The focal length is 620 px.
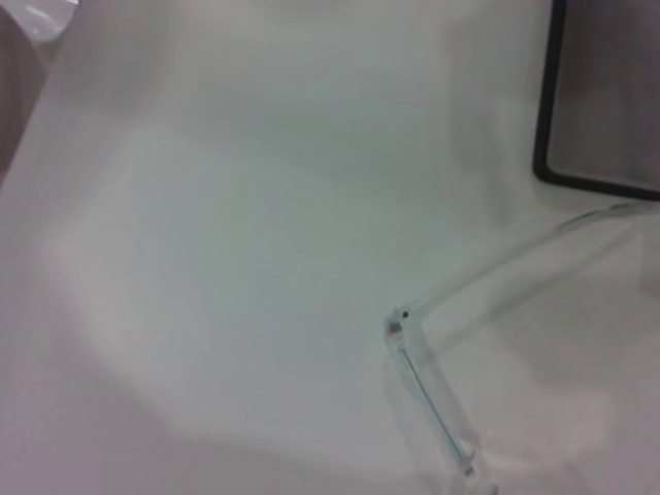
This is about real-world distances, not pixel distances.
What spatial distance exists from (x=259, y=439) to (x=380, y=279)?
3.46 inches

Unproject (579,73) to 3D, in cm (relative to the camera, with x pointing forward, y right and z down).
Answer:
(28.8, 11.1, -8.1)

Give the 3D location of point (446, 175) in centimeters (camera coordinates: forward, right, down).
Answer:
(29.2, 5.1, -3.5)

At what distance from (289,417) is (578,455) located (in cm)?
12.6

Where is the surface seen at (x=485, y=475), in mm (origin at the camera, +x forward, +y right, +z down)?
(270, 64, 97)

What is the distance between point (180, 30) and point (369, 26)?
8.7 cm

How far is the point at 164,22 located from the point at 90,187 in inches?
3.23

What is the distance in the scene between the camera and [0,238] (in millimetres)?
275

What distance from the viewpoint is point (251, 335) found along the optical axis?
27.8cm

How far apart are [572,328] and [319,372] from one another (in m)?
0.115

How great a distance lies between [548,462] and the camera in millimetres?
272

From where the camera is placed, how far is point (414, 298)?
28.4 cm

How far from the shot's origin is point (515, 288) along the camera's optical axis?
0.284m

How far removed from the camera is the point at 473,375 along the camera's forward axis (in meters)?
0.276

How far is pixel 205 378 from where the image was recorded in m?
0.275

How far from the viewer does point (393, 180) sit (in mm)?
290

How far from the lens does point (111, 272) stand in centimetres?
27.7

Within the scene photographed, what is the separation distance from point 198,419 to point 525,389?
144 millimetres
